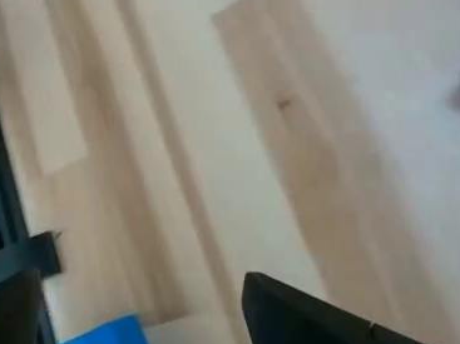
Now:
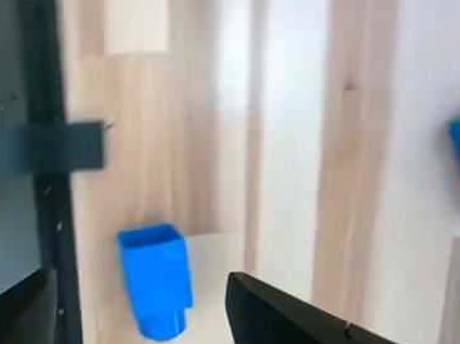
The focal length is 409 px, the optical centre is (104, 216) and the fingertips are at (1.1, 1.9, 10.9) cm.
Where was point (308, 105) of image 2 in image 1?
[241, 137]
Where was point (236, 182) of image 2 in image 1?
[191, 255]
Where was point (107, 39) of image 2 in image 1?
[42, 162]
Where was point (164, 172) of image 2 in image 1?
[116, 262]
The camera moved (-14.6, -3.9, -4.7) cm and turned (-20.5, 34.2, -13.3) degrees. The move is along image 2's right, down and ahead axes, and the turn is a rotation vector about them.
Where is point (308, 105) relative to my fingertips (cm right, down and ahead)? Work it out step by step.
Same point in image 1: (241, 137)
Lens distortion: small
Corrected for the turn = (241, 137) rotated by (20.5, -34.2, 13.3) degrees = (26, -22)
Parallax in x = 26 − 308 = -282 px
Pixels from centre = 26 − 104 = -78 px
Depth = (focal length × move right − pixels from centre × move ahead) ÷ parallax = (409 × (-14.6) − (-78) × (-4.7)) ÷ (-282) = (-5971.4 − 366.6) ÷ (-282) = -6338 ÷ (-282) = 22.5 cm
Right of the camera ≈ 11.4 cm
Down from the camera ≈ -6.2 cm
From the fingertips = (right, down, depth) − fingertips = (11.4, -6.2, 22.5) − (1.1, 1.9, 10.9) = (10.3, -8.1, 11.6) cm
Would the fingertips close on that exact spot? no
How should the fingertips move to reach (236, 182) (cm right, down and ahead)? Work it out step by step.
Same point in image 1: (191, 255)
Lens distortion: small
Corrected for the turn = (191, 255) rotated by (20.5, -34.2, 13.3) degrees = (-58, 90)
Parallax in x = -58 − 236 = -294 px
Pixels from centre = -58 − 104 = -162 px
Depth = (focal length × move right − pixels from centre × move ahead) ÷ parallax = (409 × (-14.6) − (-162) × (-4.7)) ÷ (-294) = (-5971.4 − 761.4) ÷ (-294) = -6732.8 ÷ (-294) = 22.9 cm
Right of the camera = (x − centre x) × depth ÷ focal length = (236 − 104) × 22.9 ÷ 409 = 7.4 cm
Down from the camera = (y − centre y) × depth ÷ focal length = (182 − 216) × 22.9 ÷ 409 = -1.9 cm
From the fingertips = (right, down, depth) − fingertips = (7.4, -1.9, 22.9) − (1.1, 1.9, 10.9) = (6.3, -3.8, 12.0) cm
Would the fingertips close on that exact spot? no
